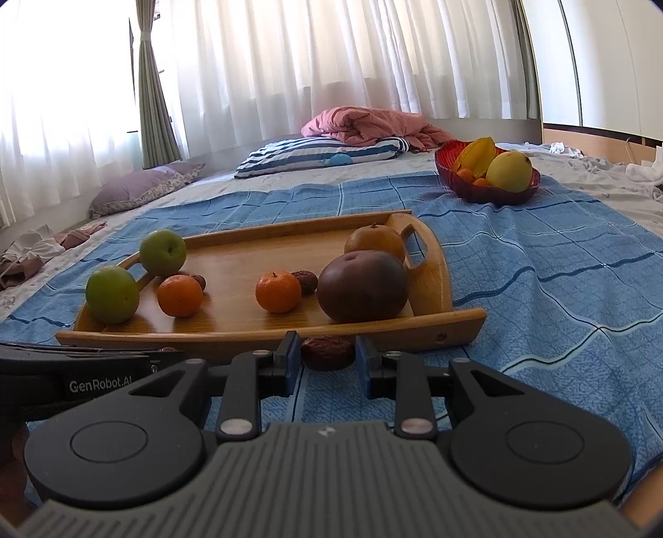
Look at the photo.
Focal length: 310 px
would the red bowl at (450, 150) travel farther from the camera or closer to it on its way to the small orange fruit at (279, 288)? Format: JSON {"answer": "closer"}
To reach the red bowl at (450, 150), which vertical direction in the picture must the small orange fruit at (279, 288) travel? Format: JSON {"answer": "up"}
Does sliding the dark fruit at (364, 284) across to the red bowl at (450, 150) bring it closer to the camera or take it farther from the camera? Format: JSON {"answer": "farther"}
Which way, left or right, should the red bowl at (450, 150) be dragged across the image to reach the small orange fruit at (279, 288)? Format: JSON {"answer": "left"}
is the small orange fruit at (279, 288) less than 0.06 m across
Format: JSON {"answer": true}
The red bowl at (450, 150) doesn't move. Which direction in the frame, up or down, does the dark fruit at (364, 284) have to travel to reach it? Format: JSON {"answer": "up"}
